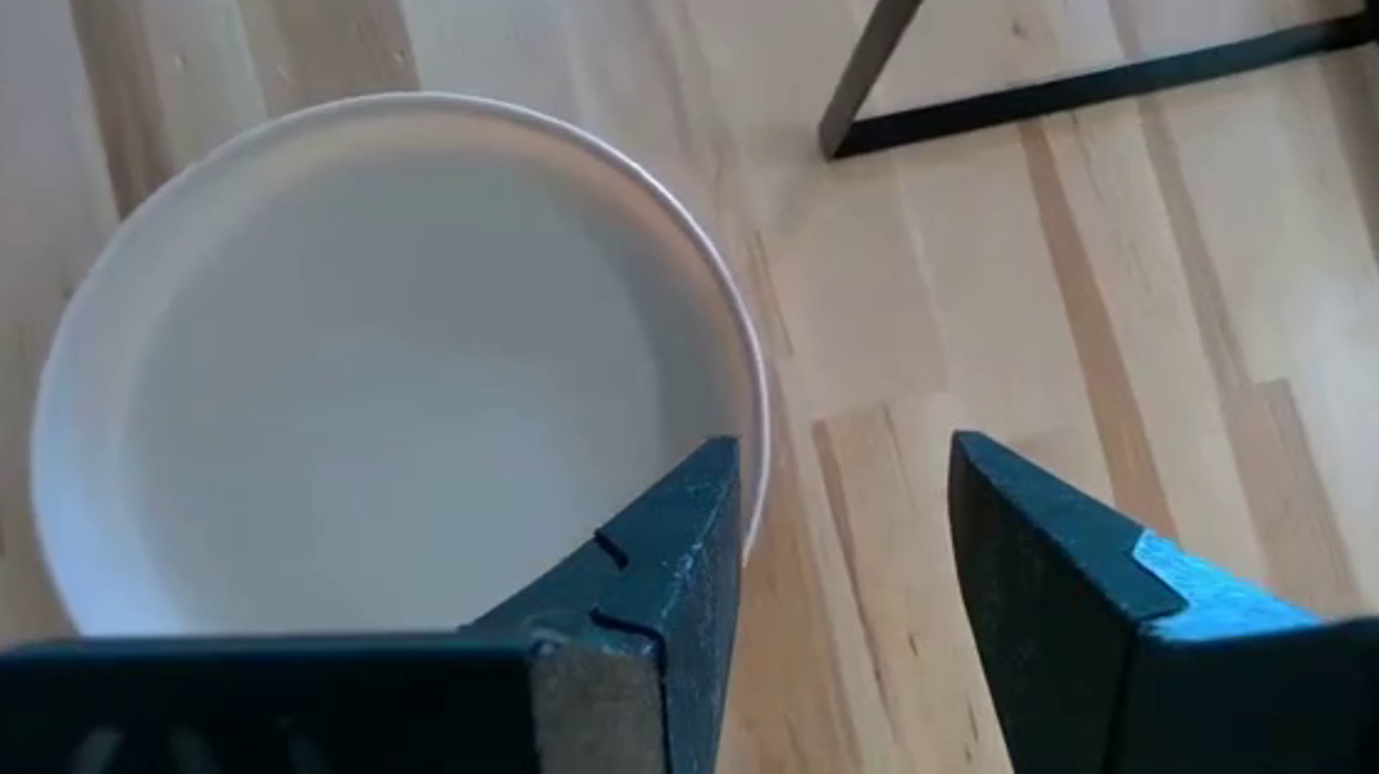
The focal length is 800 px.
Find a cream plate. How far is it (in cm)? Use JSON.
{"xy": [366, 380], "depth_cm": 22.9}
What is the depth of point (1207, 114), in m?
0.270
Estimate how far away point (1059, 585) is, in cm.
7.3
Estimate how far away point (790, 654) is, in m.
0.240
